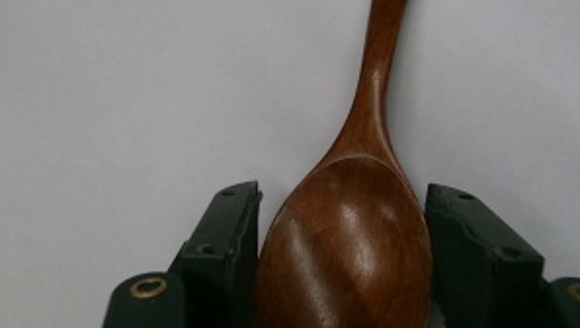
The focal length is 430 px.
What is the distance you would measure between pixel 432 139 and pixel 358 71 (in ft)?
0.103

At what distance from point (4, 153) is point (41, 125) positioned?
0.014 metres

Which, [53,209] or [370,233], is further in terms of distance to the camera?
[53,209]

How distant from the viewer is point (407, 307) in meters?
0.077

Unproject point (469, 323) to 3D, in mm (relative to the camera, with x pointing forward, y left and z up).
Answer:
(69, -30, -27)

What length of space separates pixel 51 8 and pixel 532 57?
0.170 meters

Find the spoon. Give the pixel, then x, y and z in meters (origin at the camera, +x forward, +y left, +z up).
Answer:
(344,272), at (0.079, -0.010, -0.021)

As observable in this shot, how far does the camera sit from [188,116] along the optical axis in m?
0.135

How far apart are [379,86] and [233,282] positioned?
75 mm

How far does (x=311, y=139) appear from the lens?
0.126 metres

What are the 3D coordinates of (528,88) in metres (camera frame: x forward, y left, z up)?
(0.123, -0.070, 0.022)

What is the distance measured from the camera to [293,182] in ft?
0.395

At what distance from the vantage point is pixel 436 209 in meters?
0.084

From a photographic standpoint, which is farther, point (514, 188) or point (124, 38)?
point (124, 38)

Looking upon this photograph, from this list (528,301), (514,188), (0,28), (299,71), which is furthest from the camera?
(0,28)

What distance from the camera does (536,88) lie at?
12.3 cm

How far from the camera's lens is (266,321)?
3.13 inches

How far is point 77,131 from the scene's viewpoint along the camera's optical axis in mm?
138
